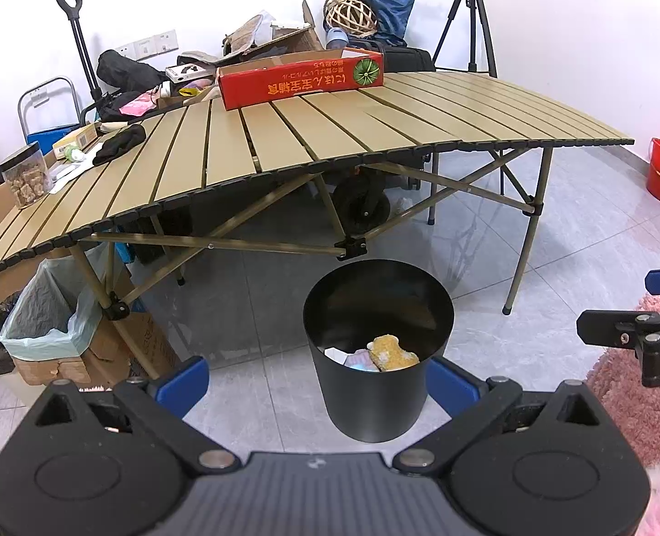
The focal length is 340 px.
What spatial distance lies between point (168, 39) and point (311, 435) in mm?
1404

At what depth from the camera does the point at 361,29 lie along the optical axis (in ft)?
3.416

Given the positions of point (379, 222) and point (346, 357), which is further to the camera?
point (379, 222)

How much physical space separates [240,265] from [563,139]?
0.900 meters

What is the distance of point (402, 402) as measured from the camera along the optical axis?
47.8 centimetres

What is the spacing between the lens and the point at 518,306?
0.797 metres

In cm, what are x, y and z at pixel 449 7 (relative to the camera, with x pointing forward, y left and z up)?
(119.3, -57.5, 123.4)

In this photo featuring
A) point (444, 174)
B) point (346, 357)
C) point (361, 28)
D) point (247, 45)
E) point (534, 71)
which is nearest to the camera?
point (346, 357)

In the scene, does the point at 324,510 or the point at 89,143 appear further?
the point at 89,143

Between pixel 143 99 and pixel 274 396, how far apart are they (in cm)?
90.8

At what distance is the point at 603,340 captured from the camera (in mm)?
138

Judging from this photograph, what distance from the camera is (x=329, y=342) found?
0.618m

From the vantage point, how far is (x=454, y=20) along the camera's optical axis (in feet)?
4.055

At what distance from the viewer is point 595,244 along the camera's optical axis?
95.7 centimetres

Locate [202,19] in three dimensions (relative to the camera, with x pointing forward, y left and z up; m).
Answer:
(0.992, 0.479, 0.967)

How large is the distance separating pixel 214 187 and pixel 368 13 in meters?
1.148

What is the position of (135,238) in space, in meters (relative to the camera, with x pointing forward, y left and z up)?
(0.402, 0.258, 0.041)

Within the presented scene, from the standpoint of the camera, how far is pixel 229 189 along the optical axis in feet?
1.083

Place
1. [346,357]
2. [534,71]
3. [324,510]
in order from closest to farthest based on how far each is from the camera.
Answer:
1. [324,510]
2. [346,357]
3. [534,71]

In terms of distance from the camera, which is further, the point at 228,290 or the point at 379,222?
the point at 379,222

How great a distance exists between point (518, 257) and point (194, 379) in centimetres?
104.5

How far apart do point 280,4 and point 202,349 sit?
1276mm

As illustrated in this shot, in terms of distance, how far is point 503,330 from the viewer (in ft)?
2.454
